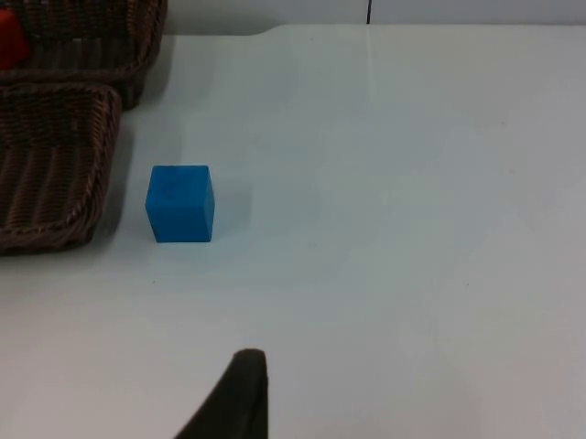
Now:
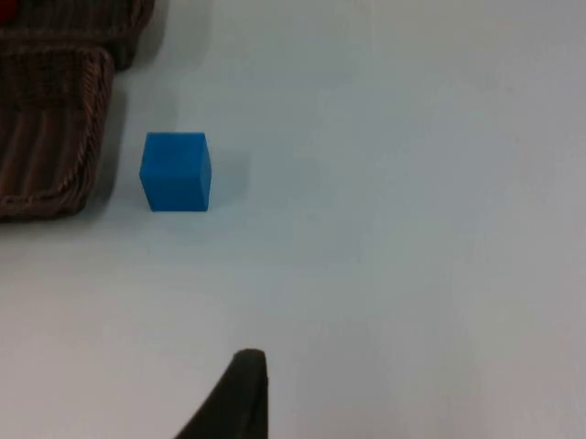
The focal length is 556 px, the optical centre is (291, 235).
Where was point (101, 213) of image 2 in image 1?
[107, 244]
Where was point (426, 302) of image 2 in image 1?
[428, 326]
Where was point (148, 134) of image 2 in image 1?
[154, 167]
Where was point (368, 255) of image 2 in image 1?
[370, 281]
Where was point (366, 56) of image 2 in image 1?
[364, 91]
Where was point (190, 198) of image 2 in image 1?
[195, 228]
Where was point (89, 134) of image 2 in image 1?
[97, 168]
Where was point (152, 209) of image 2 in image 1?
[157, 240]
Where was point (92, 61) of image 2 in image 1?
[100, 99]
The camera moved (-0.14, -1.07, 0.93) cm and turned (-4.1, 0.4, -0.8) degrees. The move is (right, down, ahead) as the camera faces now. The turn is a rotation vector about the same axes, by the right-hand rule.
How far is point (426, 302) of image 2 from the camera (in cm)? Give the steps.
In image 1: (428, 326)
Lens distortion: small
Corrected for the turn = (428, 326) rotated by (4.1, -0.4, 0.8) degrees = (422, 287)
Disparity in y = 287 - 302 = -15 px
Pixels from centre = 287 - 235 = 52 px
Depth = (focal length · move down - pixels from centre · move ahead) / disparity = (556 · (-1.07) - 52 · 0.93) / (-15) = (-594.92 - 48.36) / (-15) = -643.28 / (-15) = 42.9 cm
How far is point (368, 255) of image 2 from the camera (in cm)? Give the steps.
In image 1: (370, 281)
Lens distortion: small
Corrected for the turn = (370, 281) rotated by (4.1, -0.4, 0.8) degrees = (365, 242)
Disparity in y = 242 - 255 = -13 px
Pixels from centre = 242 - 235 = 7 px
Depth = (focal length · move down - pixels from centre · move ahead) / disparity = (556 · (-1.07) - 7 · 0.93) / (-13) = (-594.92 - 6.51) / (-13) = -601.43 / (-13) = 46.3 cm
